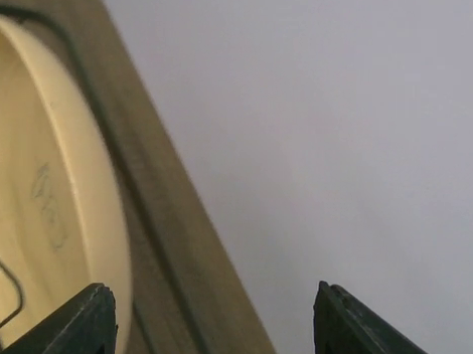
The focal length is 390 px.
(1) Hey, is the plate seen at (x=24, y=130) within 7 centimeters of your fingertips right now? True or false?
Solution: False.
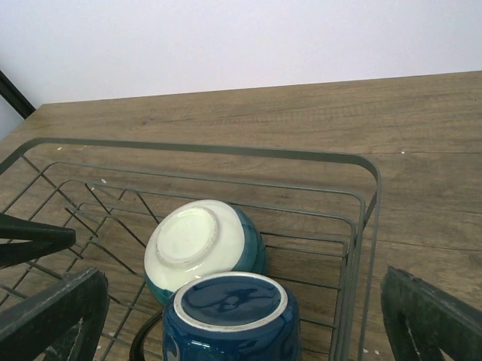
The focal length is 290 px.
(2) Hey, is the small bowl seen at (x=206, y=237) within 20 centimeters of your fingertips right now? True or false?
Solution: True.
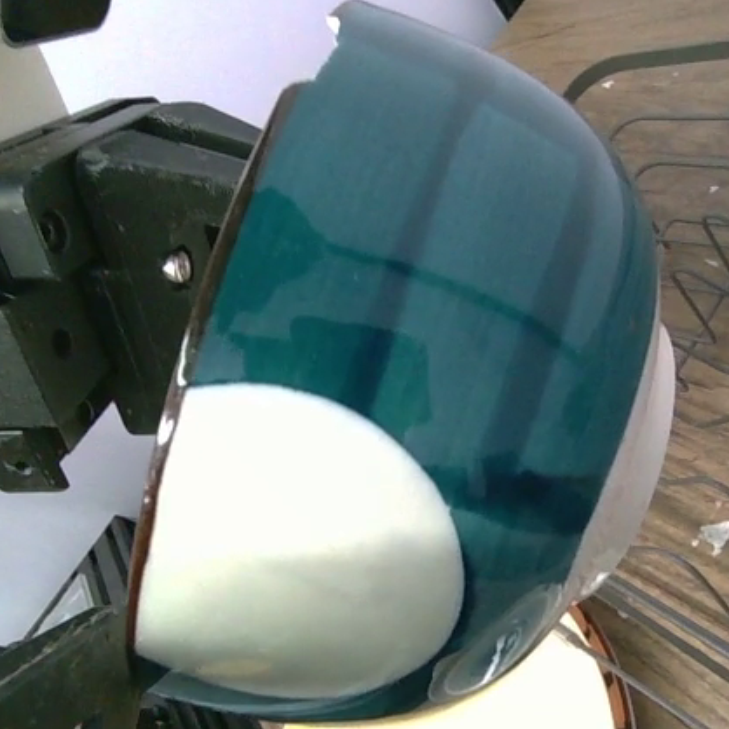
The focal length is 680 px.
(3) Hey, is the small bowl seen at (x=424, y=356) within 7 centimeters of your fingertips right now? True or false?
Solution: True.
